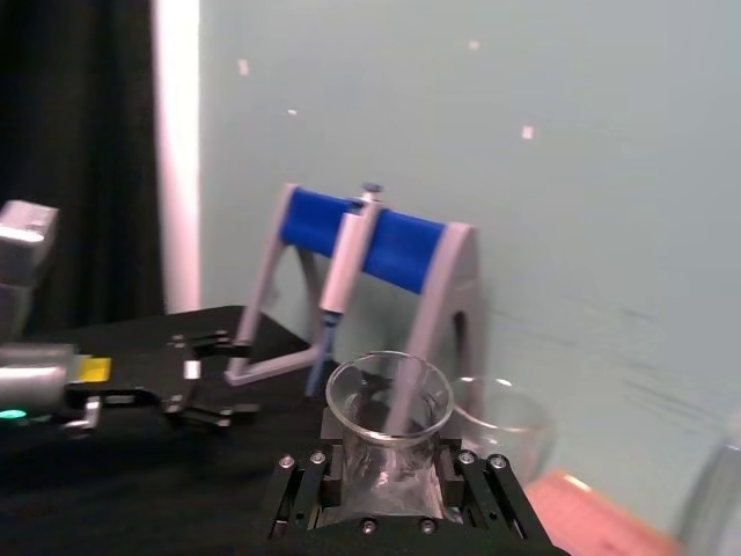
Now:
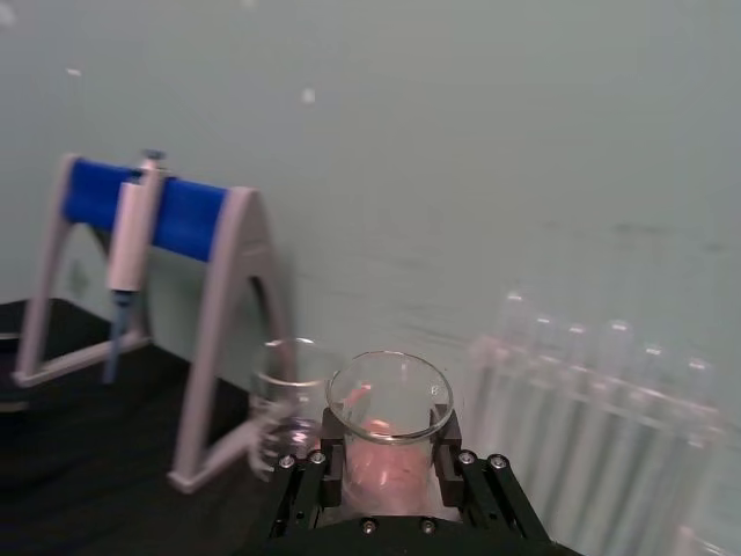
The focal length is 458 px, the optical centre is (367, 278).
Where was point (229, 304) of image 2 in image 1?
[436, 336]
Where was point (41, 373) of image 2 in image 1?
[246, 375]
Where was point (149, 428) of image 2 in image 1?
hidden
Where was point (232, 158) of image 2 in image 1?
[436, 191]
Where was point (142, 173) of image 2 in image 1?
[363, 204]
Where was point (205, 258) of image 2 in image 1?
[417, 289]
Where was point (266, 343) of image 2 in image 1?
[462, 378]
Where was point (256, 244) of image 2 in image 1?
[466, 280]
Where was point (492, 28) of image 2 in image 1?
out of view
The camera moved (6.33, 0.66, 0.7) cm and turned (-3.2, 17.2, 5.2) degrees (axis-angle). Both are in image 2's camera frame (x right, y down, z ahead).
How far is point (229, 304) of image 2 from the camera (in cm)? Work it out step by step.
In image 1: (436, 336)
Lens distortion: small
Without the rotation = (436, 336) rotated by (3.2, -17.2, -5.2) degrees = (301, 310)
Disparity in x = 301 - 229 = 72 px
Pixels from centre = 301 - 367 = -66 px
Depth = (focal length * move right - pixels from centre * move ahead) / disparity = (458 * 6.33 - (-66) * 0.7) / 72 = (2899.14 - (-46.2)) / 72 = 2945.34 / 72 = 40.9 cm
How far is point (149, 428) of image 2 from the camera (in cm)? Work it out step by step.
In image 1: hidden, so can't triangulate
Estimated depth: about 49.3 cm
